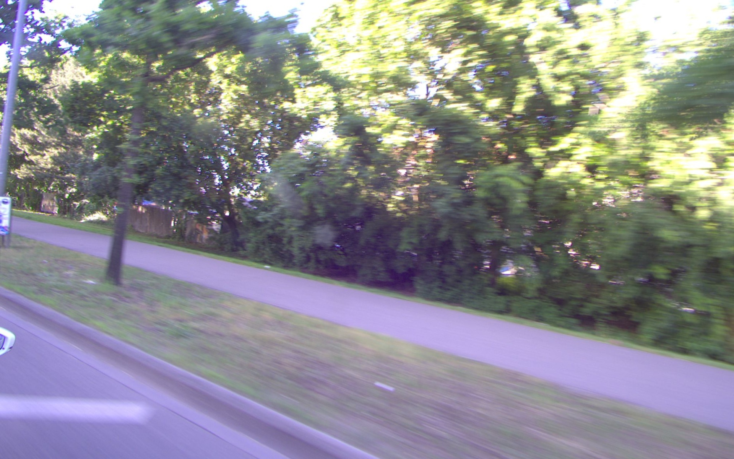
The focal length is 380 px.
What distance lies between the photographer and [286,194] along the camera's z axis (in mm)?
10835

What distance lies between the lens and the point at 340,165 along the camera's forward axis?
10478mm

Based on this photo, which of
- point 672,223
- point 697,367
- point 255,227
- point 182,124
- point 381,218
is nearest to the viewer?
point 697,367

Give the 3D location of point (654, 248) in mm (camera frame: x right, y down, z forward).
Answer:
(6701, 201, 8851)

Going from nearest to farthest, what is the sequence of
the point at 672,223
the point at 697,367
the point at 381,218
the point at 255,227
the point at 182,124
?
the point at 697,367 → the point at 672,223 → the point at 381,218 → the point at 182,124 → the point at 255,227

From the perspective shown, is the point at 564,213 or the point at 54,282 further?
the point at 564,213

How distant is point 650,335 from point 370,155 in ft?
24.5

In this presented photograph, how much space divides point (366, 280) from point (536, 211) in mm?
6133

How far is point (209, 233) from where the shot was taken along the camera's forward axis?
23522 millimetres

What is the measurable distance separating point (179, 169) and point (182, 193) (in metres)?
1.16

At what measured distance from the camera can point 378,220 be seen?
12459 millimetres

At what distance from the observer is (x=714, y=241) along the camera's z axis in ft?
26.3

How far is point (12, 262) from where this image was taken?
24.5ft

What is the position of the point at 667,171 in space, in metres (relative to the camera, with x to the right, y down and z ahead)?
(6.59, -1.45, 8.32)

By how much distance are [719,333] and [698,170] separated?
318 centimetres

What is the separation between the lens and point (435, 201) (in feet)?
31.6

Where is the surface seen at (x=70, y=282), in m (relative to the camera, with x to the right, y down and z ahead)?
(-4.88, 0.68, 6.17)

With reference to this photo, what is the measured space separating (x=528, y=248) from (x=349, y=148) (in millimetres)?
6382

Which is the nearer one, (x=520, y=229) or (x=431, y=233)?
(x=520, y=229)

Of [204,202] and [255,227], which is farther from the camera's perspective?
[255,227]

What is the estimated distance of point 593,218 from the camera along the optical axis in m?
8.93

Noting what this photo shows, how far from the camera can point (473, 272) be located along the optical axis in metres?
12.4

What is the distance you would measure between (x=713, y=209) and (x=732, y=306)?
7.87 ft
